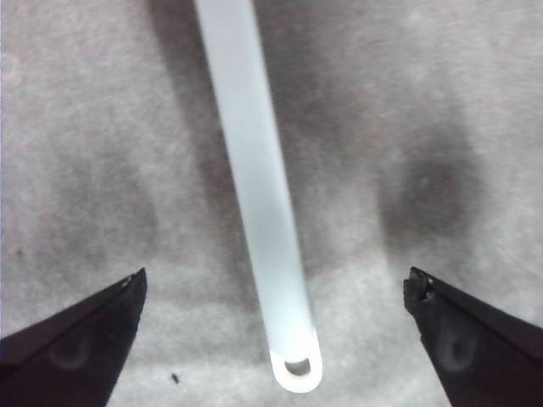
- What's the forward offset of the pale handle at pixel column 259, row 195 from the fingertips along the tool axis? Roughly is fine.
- 2 cm
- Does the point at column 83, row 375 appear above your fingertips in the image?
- no
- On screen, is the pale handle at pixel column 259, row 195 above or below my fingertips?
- above
